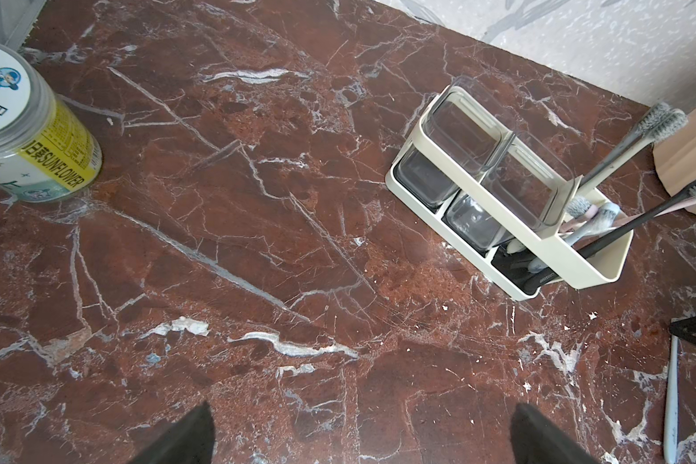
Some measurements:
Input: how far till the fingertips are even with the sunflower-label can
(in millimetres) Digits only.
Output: 155
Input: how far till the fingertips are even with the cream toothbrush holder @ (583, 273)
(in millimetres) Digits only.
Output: 176
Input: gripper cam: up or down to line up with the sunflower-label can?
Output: up
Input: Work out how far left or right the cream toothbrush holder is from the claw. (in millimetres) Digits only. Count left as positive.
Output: -207
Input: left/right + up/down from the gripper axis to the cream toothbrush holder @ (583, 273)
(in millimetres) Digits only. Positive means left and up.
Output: -207, -55
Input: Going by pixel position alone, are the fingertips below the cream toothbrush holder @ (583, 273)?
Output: yes
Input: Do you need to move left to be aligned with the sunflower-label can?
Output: yes
